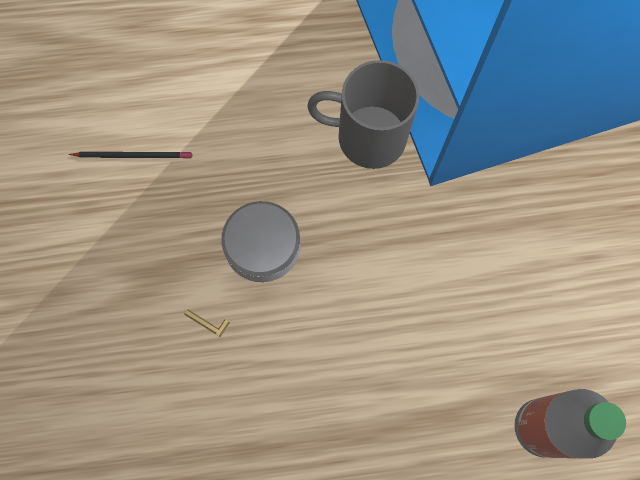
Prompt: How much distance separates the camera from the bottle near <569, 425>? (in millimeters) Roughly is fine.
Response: 619

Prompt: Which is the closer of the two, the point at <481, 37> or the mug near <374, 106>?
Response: point at <481, 37>

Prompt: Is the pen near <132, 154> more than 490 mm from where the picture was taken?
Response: yep

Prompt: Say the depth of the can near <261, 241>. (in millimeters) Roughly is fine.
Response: 773

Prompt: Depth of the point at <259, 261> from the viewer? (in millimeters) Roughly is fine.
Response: 767

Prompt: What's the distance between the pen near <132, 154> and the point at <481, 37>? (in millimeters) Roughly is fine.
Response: 409

